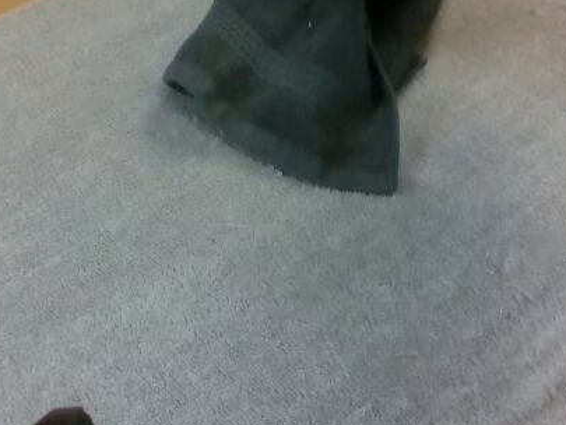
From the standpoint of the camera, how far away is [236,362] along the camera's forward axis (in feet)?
1.52

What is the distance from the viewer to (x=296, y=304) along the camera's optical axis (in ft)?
1.62

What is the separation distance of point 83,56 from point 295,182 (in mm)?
181

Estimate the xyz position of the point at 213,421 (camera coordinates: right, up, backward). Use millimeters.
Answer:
(-36, -109, -440)

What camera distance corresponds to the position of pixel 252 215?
53.2 centimetres

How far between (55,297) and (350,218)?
186mm

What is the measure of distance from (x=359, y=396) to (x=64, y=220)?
0.20 metres

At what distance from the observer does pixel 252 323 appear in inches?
18.93

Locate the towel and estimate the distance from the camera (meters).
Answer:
(302, 74), 0.546 meters

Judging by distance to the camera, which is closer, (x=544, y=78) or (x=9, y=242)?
(x=9, y=242)

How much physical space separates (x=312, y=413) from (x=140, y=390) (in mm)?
92

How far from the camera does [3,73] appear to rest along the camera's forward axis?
587 millimetres

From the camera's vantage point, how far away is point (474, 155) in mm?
587

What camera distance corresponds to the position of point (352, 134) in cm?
54.9

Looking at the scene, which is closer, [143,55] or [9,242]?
[9,242]

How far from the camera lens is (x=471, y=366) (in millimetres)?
478

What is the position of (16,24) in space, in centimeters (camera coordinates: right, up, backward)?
(-19.0, 13.3, -61.9)
